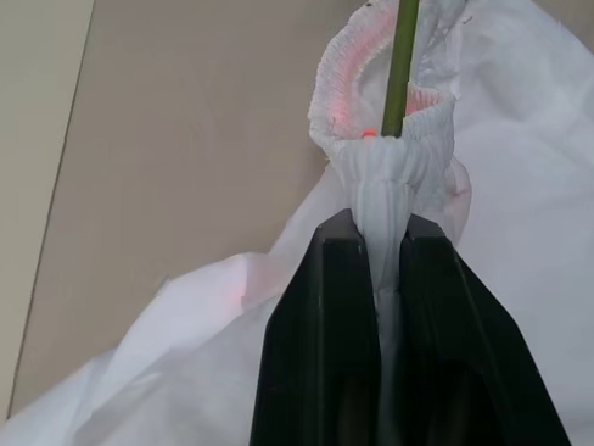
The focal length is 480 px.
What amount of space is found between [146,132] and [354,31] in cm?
21.4

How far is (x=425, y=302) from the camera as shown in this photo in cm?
6.7

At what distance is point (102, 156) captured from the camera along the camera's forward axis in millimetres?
310

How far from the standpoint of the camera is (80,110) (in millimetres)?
331

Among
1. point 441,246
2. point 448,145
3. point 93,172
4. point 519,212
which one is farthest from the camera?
point 93,172

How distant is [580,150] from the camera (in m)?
0.24

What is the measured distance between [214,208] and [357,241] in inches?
8.14

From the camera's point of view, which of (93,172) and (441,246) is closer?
(441,246)

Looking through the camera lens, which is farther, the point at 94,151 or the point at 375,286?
the point at 94,151

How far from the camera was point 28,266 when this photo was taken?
0.29 meters

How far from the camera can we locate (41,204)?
0.30m

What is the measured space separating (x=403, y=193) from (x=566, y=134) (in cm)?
20.8

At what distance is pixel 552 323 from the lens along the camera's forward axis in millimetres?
211

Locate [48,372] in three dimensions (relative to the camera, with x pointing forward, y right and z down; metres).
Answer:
(0.259, -0.130, 0.078)

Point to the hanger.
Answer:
(409,16)

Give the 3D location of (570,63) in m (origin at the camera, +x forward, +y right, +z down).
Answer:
(0.245, 0.148, -0.086)

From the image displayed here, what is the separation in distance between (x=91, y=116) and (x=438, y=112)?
0.935 feet

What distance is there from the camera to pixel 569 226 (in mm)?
227
